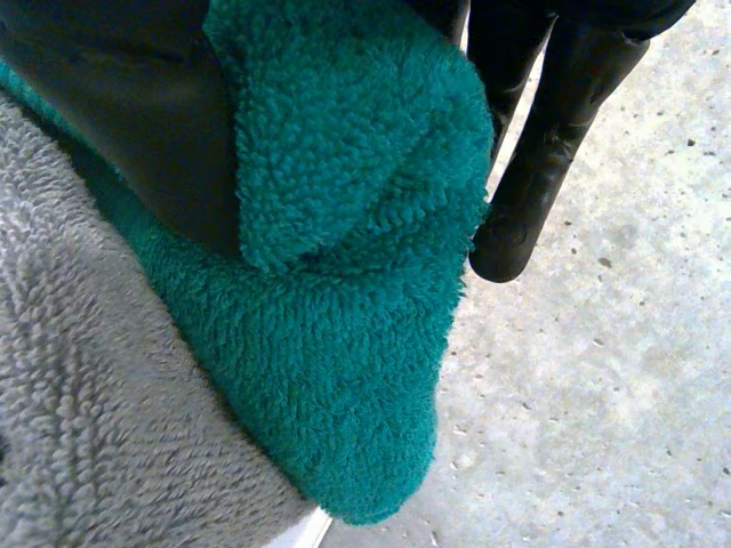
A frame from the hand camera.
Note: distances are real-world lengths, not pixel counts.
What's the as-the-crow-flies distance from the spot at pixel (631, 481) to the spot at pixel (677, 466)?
0.045 m
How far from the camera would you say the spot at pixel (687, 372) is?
0.436 m
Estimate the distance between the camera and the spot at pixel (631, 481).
0.442 m
